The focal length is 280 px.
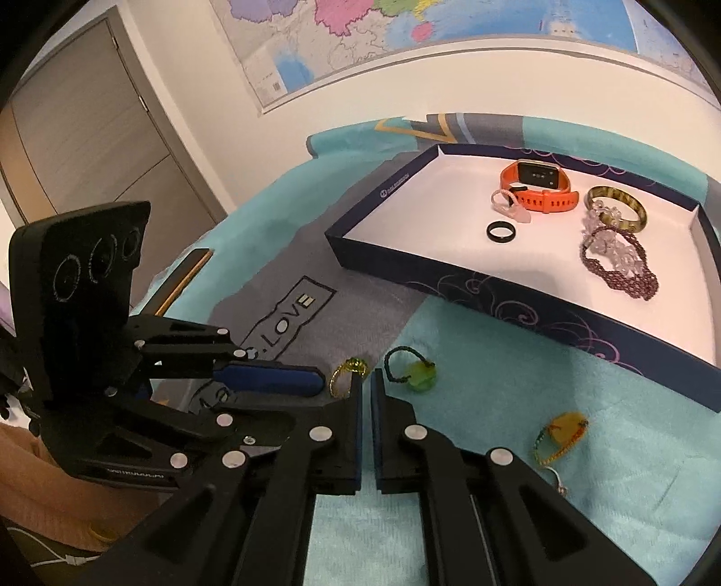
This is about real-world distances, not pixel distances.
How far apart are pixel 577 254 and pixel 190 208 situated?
4.711 feet

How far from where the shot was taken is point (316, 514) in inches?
4.09

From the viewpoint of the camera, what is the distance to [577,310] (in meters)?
0.094

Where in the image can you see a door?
(90, 135)

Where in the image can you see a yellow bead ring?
(561, 435)

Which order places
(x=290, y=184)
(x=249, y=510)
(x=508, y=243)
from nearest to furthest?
(x=249, y=510) → (x=508, y=243) → (x=290, y=184)

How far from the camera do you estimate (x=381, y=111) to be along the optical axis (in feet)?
1.216

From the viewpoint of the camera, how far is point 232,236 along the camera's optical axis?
0.350 meters

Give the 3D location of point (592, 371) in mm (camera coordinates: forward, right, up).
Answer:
(99, 114, -29)

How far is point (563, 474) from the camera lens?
3.07 inches

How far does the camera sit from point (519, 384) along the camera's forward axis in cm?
11.3

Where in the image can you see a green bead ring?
[417, 372]

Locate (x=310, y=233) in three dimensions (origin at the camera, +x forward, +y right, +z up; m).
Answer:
(0.271, -0.054, 0.080)

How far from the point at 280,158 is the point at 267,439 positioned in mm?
769

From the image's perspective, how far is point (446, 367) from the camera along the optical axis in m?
0.134

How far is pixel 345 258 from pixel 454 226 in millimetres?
88

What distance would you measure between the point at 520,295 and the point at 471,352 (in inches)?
1.52

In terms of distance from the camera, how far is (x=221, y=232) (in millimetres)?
379

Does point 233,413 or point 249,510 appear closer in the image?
point 249,510

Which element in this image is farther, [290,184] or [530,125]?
[290,184]
